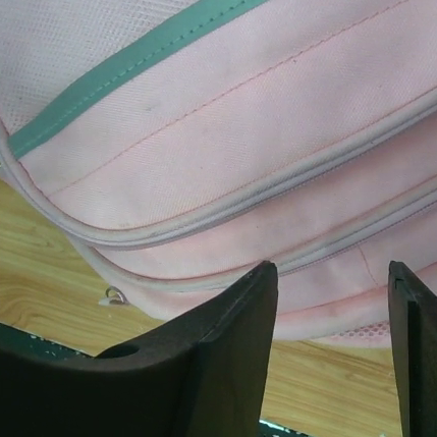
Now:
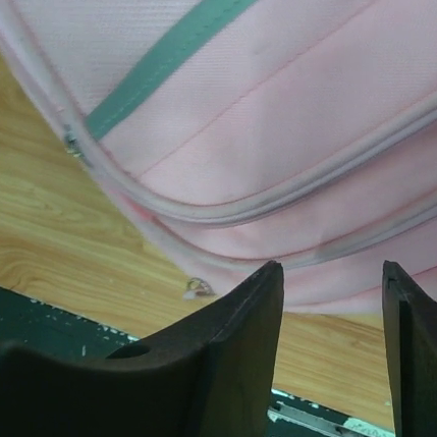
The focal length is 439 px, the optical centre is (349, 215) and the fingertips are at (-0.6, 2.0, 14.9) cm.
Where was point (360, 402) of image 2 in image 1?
[355, 435]
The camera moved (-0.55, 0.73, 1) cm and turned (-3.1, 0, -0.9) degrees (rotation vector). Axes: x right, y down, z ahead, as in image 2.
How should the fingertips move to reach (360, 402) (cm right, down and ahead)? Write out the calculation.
In image 1: (355, 435)
Lens distortion: small
Without the rotation = (355, 435) rotated by (3.1, 0, 0.9) degrees = (352, 406)
Disparity in x = 352 - 360 = -8 px, too small to triangulate
Depth ~ 30.3 cm
Right of the camera = (x - centre x) * depth / focal length = (360 - 349) * 30.3 / 439 = 0.8 cm
Down from the camera = (y - centre y) * depth / focal length = (402 - 215) * 30.3 / 439 = 12.9 cm
From the fingertips = (right, down, depth) - fingertips = (0.8, 12.9, 30.3) - (-0.6, 2.0, 14.9) = (1.4, 10.9, 15.4) cm
Between the fingers? no
